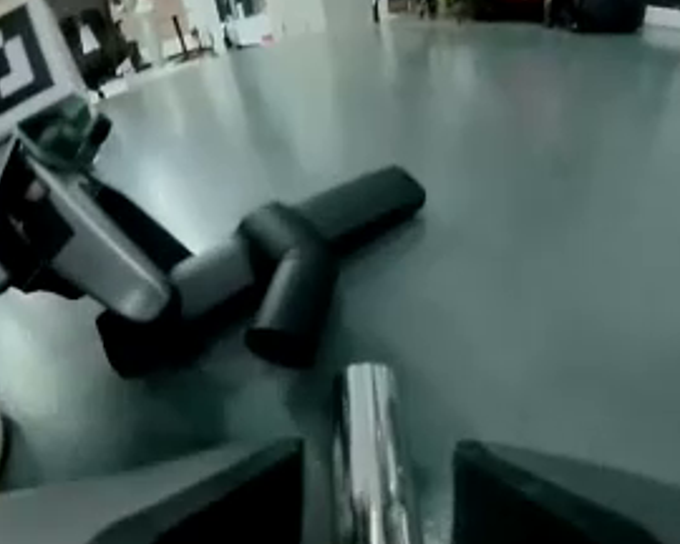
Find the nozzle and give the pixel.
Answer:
(298, 248)

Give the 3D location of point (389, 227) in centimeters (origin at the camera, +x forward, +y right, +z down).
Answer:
(30.4, 4.0, -3.6)

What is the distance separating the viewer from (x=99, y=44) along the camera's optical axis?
6.500ft

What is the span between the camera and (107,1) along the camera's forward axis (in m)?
1.88

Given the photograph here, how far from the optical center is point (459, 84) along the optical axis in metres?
0.64

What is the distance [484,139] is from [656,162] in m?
0.21

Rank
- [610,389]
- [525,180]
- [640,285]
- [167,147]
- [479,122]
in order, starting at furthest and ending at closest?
1. [167,147]
2. [479,122]
3. [525,180]
4. [640,285]
5. [610,389]

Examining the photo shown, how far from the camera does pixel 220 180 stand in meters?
0.46

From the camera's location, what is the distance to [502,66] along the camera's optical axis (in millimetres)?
728

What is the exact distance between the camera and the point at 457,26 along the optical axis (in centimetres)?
139.6

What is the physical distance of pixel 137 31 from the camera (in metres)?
4.62

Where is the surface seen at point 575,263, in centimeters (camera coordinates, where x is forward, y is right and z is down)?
(25.0, 17.3, -0.5)

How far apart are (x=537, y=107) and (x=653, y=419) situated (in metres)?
0.50

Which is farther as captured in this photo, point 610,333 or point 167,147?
point 167,147

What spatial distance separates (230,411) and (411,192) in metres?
0.21

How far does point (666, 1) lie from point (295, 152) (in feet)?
6.86

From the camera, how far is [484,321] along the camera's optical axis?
0.746 feet

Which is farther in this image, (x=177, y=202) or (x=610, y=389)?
(x=177, y=202)
